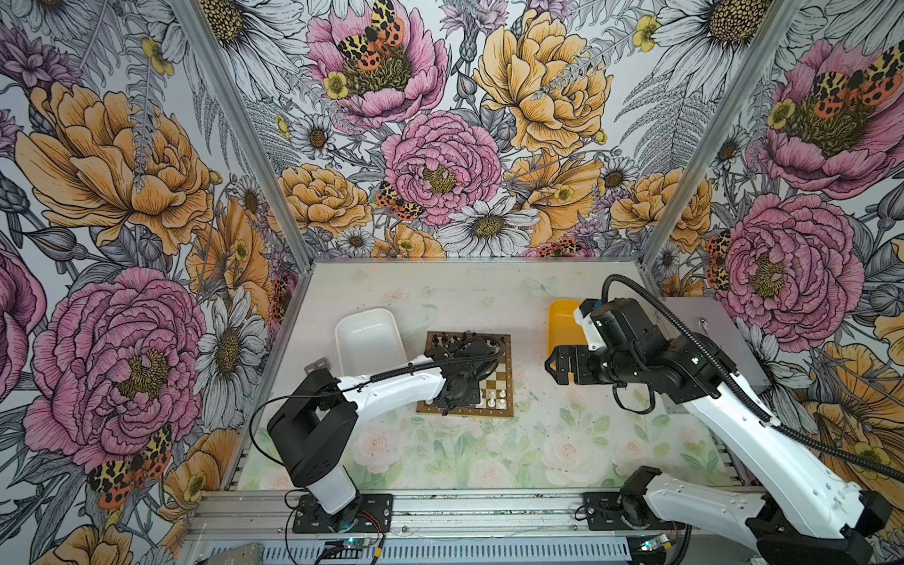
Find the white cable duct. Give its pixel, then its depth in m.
(592, 552), 0.713 m
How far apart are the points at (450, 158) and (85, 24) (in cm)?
70.9
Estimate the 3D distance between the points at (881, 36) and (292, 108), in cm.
115.4
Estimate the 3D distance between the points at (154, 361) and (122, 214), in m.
0.26
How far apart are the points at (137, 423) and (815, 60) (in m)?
1.42
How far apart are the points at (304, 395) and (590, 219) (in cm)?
101.0
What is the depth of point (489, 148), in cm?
98.4
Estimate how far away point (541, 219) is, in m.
1.17
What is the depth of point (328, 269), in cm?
124.3
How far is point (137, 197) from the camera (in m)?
0.63
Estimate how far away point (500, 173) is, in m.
1.04
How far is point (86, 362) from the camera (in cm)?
54.1
